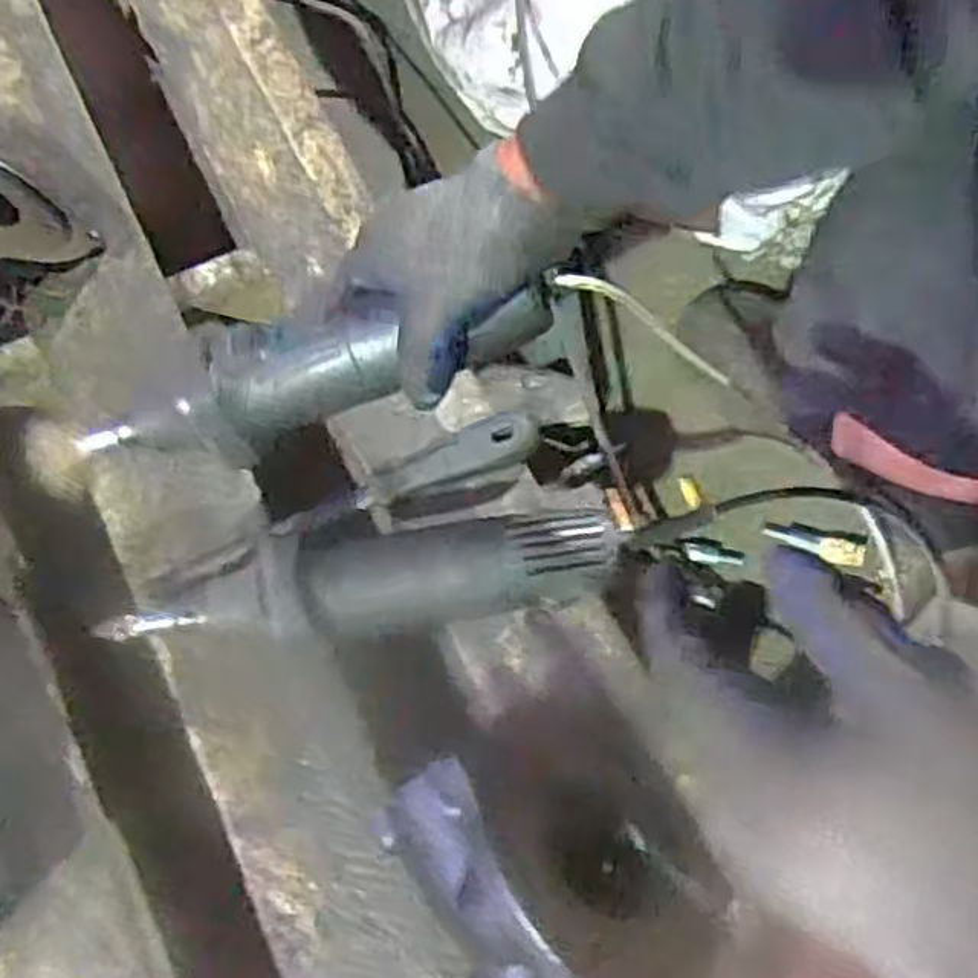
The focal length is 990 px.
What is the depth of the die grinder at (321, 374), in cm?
52.6
